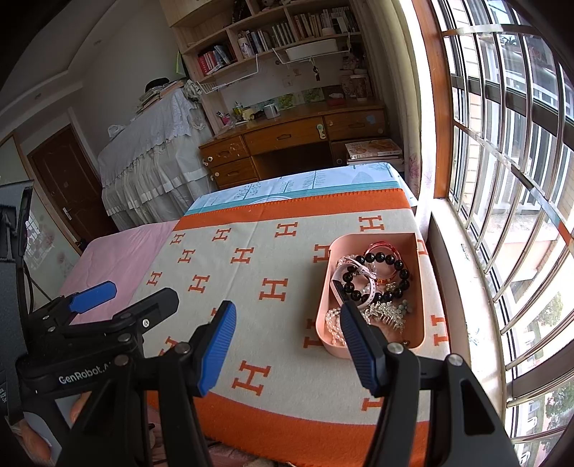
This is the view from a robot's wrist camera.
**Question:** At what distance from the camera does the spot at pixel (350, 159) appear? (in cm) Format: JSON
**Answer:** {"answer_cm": 90.4}

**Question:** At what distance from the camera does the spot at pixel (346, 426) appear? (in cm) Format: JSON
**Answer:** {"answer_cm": 18.1}

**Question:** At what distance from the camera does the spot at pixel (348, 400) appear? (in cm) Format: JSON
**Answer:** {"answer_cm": 20.3}

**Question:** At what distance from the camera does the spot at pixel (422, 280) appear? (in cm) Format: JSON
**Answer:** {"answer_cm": 27.8}

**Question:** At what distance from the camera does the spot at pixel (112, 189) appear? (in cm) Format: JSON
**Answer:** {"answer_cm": 165.3}

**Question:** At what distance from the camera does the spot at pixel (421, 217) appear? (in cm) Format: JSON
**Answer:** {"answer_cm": 80.9}

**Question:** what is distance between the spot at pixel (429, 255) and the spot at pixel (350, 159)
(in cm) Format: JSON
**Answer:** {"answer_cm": 61.1}

